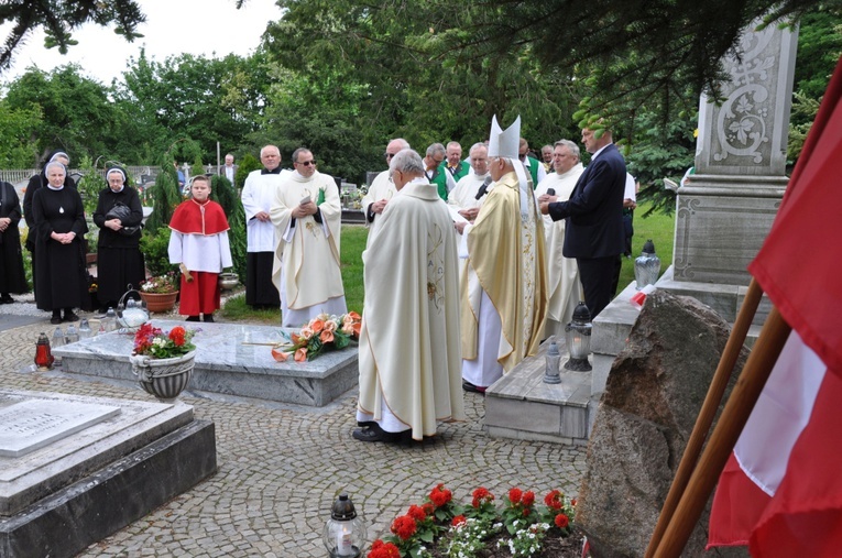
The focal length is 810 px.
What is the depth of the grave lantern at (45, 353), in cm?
789.5
